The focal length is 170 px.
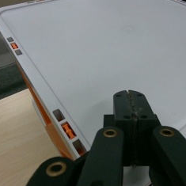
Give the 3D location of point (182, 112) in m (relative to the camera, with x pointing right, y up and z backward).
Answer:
(0.060, -0.013, -0.109)

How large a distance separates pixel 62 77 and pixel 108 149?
8.8cm

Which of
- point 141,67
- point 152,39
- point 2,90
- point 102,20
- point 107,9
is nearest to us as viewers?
point 141,67

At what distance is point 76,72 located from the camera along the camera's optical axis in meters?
0.14

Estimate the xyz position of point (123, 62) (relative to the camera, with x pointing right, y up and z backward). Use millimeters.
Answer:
(27, 27, -149)

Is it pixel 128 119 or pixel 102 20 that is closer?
pixel 128 119

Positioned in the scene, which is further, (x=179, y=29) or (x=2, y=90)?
(x=2, y=90)

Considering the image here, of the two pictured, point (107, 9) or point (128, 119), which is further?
point (107, 9)

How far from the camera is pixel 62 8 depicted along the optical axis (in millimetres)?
229

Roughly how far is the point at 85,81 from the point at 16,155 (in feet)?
0.68

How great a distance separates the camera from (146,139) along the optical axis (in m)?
0.07

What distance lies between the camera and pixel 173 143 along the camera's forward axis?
59 millimetres

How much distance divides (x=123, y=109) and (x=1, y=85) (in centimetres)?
137.8

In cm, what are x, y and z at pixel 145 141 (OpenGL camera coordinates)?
(2.3, -2.2, -7.4)

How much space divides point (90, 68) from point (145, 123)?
83mm

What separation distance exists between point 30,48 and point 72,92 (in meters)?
0.07

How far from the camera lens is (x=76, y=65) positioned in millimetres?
148

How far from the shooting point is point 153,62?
0.482 feet

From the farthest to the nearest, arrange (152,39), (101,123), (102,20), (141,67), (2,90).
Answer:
(2,90)
(102,20)
(152,39)
(141,67)
(101,123)

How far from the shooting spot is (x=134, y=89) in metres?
0.11

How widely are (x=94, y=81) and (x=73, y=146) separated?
2.48 inches

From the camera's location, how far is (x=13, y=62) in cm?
147.1

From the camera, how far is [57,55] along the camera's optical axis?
15.8 cm
